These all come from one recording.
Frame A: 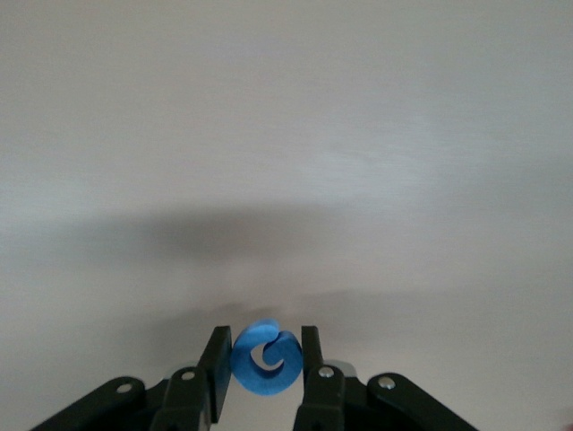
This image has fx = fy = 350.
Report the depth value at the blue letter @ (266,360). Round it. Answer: ~15 centimeters.
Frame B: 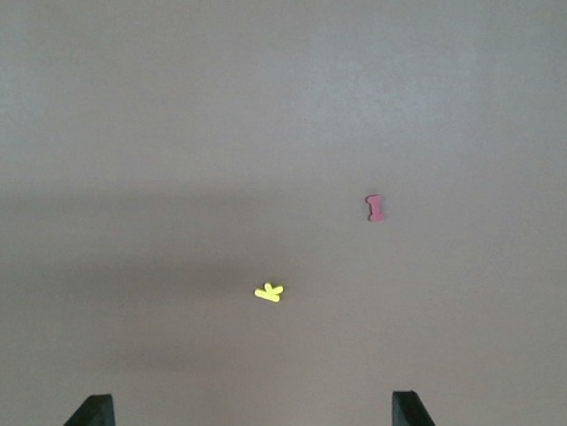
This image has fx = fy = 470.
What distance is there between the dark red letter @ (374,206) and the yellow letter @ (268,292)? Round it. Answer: ~17 centimeters.
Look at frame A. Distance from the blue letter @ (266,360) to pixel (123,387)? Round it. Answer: ~6 centimeters.
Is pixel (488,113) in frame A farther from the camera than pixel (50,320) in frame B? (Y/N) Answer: N.
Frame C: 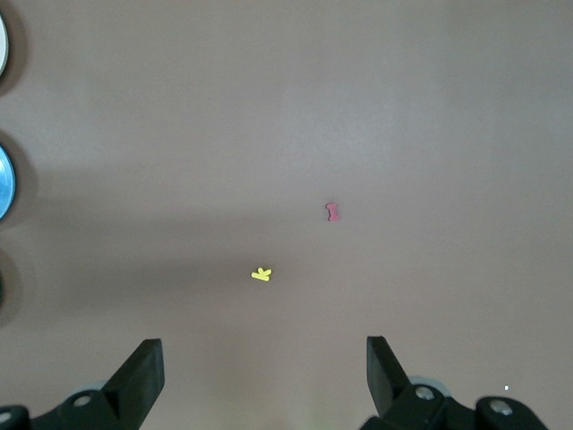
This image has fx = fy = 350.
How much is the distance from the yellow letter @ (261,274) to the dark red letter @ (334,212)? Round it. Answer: ~18 centimeters.
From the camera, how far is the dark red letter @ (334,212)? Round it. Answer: ~63 centimeters.
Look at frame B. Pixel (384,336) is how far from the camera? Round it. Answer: ~62 centimeters.
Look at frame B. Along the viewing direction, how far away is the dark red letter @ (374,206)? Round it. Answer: ~59 centimeters.
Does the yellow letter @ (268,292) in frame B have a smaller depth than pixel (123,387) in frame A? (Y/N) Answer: N.
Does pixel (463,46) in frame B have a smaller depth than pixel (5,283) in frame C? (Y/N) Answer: Y.
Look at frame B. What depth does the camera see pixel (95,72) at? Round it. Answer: ~58 centimeters.
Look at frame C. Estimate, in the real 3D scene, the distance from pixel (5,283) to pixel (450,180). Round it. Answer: ~86 centimeters.
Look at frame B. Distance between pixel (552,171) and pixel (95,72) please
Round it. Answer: ~58 centimeters.
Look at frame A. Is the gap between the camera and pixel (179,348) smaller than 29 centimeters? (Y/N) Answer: Y.
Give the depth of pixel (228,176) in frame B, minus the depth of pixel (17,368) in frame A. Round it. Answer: 39 centimeters.
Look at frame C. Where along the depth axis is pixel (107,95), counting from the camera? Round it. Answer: ~61 centimeters.
